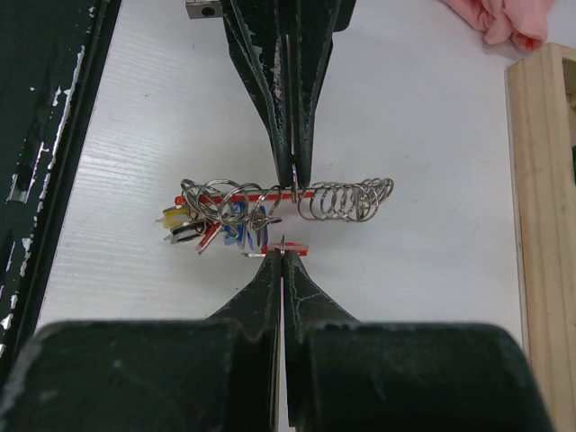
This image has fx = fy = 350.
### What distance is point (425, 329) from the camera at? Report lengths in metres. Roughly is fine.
0.03 metres or so.

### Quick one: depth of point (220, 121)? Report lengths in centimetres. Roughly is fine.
It's roughly 28 centimetres from the lens.

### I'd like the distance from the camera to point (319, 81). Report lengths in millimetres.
Looks like 130 millimetres.

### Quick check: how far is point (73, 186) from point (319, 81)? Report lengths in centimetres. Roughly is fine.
20 centimetres

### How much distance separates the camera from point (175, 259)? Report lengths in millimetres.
The camera is 254 millimetres from point (175, 259).

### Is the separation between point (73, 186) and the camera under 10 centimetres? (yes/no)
No.

